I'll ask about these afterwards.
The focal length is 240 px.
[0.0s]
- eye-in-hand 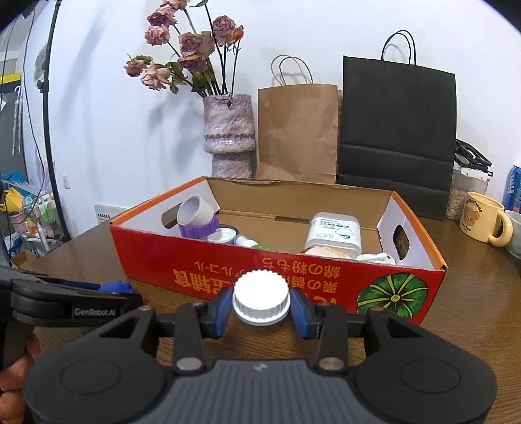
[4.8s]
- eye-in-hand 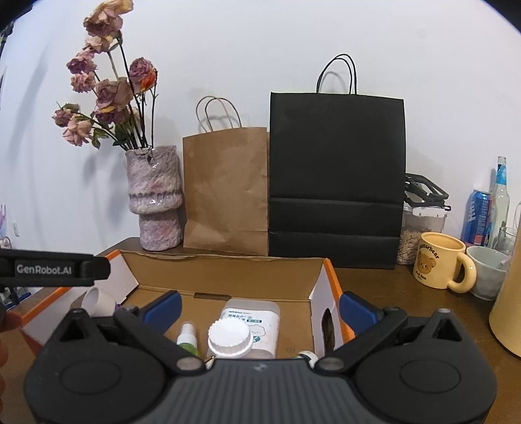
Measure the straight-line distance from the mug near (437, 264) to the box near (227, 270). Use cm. 35.7 cm
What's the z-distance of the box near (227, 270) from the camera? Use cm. 34.8 cm
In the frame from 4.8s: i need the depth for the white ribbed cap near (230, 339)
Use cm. 21.1 cm
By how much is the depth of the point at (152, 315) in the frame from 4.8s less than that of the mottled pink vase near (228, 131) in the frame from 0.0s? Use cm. 44.7 cm
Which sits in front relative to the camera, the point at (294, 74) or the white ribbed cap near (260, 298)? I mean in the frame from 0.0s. The white ribbed cap near (260, 298)
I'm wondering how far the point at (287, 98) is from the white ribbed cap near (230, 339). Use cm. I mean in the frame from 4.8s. 40.7 cm
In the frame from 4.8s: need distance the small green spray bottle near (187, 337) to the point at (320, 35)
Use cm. 65.1 cm
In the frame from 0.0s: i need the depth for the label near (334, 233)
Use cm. 27.2 cm
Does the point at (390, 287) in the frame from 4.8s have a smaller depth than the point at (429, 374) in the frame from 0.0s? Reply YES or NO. NO
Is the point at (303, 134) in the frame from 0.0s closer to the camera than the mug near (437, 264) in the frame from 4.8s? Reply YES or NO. NO
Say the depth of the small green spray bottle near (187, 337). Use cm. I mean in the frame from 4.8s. 23.9 cm
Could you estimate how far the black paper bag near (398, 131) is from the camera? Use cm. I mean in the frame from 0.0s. 41.0 cm
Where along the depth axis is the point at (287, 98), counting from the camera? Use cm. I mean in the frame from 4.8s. 39.8 cm
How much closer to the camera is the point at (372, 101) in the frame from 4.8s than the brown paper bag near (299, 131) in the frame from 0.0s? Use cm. 17.5 cm
